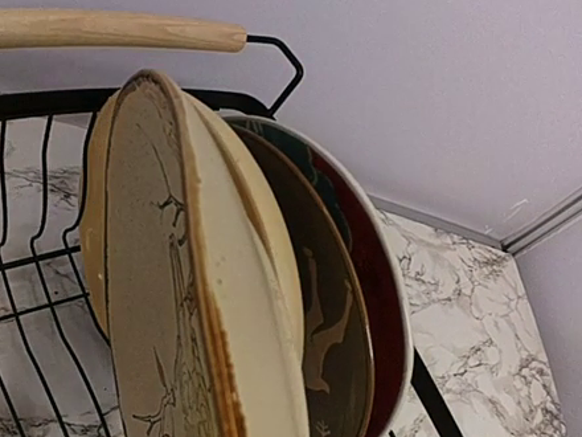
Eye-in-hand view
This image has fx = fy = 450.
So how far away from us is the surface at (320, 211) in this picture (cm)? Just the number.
17
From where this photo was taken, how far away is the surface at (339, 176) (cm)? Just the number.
19
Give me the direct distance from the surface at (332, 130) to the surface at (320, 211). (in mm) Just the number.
339
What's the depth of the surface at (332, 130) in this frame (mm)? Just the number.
497
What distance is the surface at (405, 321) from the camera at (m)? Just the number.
0.18
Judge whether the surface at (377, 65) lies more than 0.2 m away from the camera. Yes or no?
Yes.
